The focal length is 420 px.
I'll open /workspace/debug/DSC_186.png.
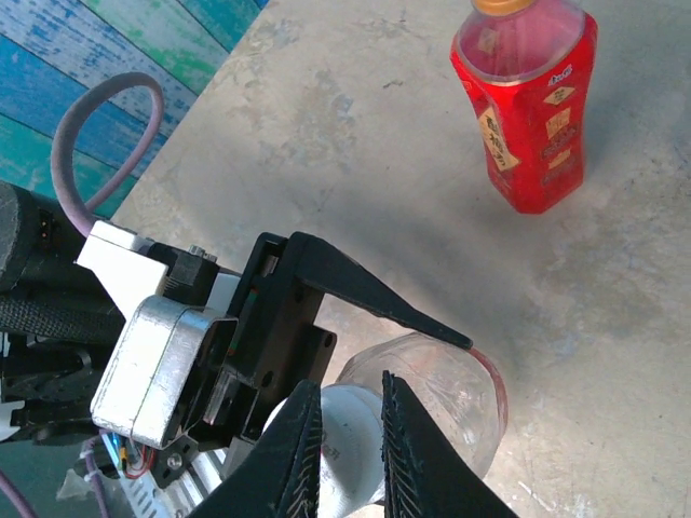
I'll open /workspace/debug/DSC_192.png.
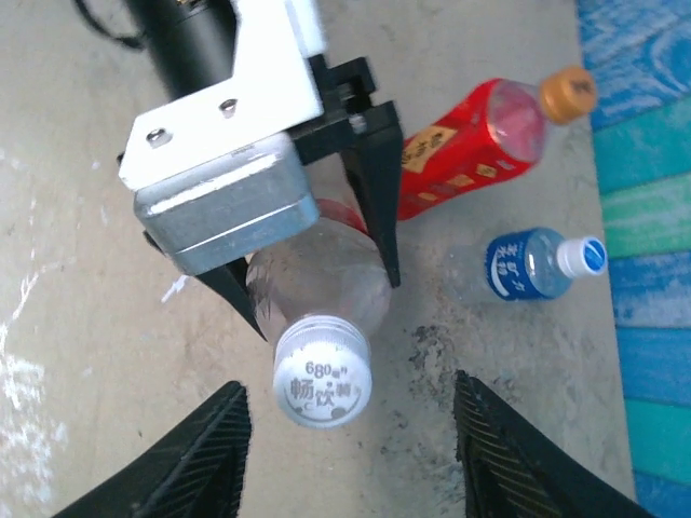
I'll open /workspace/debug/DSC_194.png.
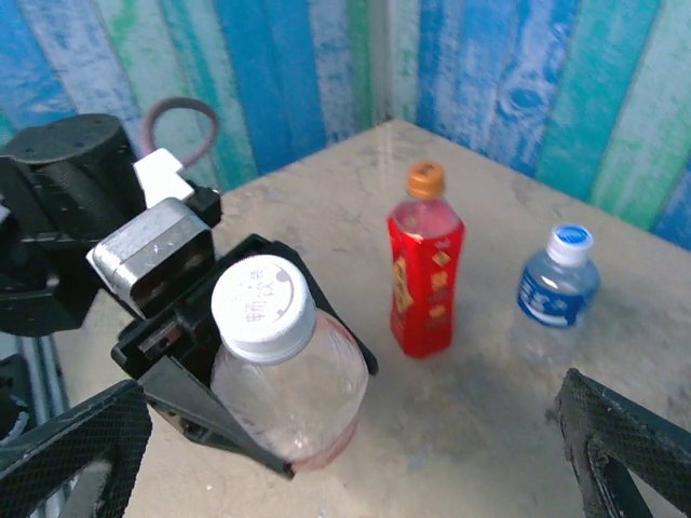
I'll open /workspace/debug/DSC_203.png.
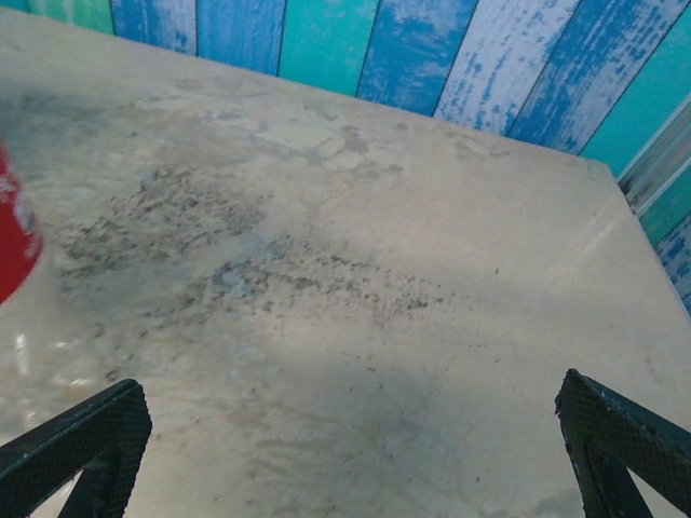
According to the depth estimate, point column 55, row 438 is 2.7 in from the camera.
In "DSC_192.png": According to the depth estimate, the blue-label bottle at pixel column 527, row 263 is 13.6 in from the camera.
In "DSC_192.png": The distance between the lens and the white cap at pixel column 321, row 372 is 4.8 in.
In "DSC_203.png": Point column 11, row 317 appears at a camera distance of 9.3 in.
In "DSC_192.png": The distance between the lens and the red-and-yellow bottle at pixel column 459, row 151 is 11.7 in.
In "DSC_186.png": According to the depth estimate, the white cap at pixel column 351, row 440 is 3.9 in from the camera.
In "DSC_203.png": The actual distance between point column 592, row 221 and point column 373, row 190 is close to 9.0 in.
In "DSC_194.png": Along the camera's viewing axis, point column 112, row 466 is 3.3 in out.
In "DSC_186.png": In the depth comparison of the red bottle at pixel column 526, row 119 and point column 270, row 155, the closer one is the red bottle at pixel column 526, row 119.
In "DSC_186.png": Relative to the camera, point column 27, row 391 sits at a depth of 9.9 in.
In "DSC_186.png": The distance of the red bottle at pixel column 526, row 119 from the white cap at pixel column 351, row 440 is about 7.6 in.
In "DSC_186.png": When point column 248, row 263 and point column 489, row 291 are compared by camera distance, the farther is point column 489, row 291.
